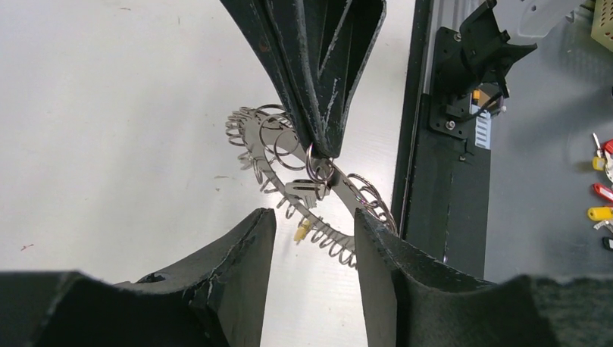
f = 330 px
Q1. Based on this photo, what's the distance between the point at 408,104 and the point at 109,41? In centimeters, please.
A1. 42.8 cm

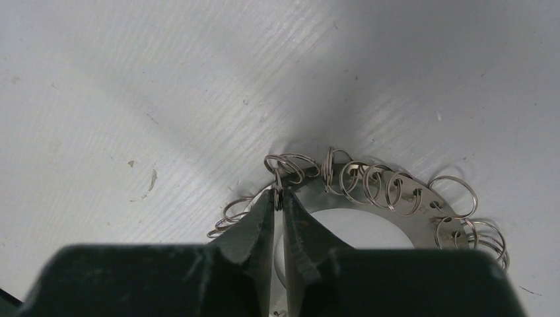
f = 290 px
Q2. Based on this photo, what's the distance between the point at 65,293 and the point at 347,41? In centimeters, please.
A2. 12.4 cm

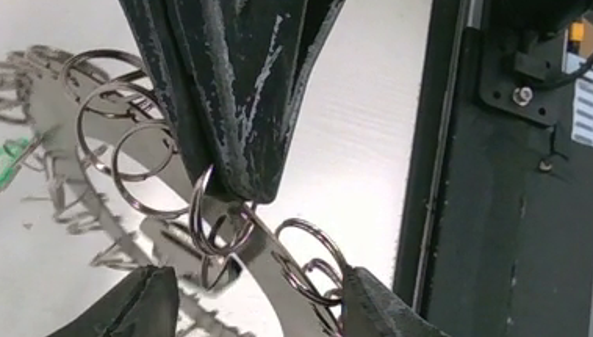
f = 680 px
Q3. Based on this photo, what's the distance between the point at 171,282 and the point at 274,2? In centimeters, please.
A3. 6.1 cm

